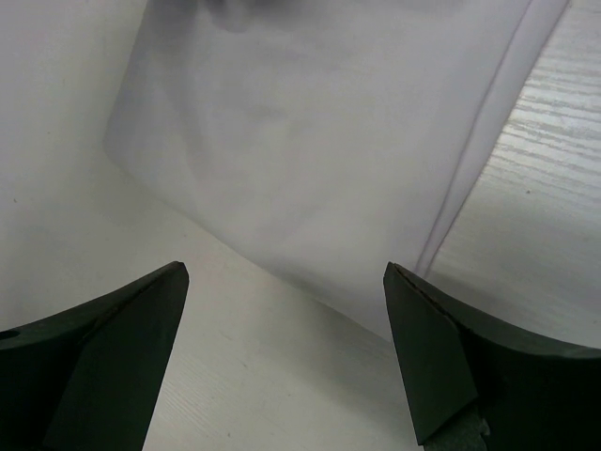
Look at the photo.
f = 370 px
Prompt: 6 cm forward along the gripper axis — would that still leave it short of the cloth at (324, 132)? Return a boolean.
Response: true

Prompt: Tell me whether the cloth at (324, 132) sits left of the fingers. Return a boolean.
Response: false

